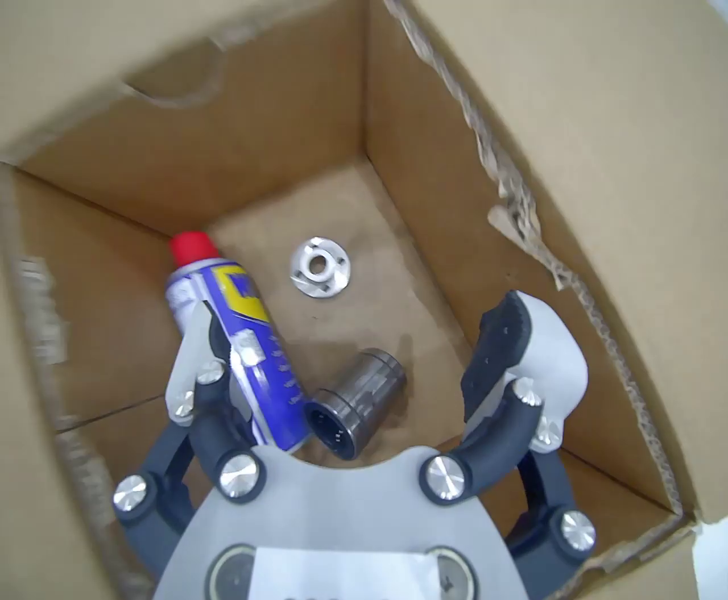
The depth of the open cardboard box near column 512, row 105 is 10.6 centimetres.
In this image, the depth of the steel cylinder bearing near column 356, row 409 is roughly 17.9 centimetres.
Of the round metal flange near column 320, row 268 and the red cap near column 194, row 249, the one nearer the lens is the red cap.
Looking at pixel column 393, row 189 and pixel column 478, row 226, the camera sits closer to pixel column 478, row 226.
From where the picture was taken, pixel column 393, row 428 is about 24.2 centimetres away.
From the viewpoint of this photo, pixel column 181, row 99 is 15.0 centimetres away.
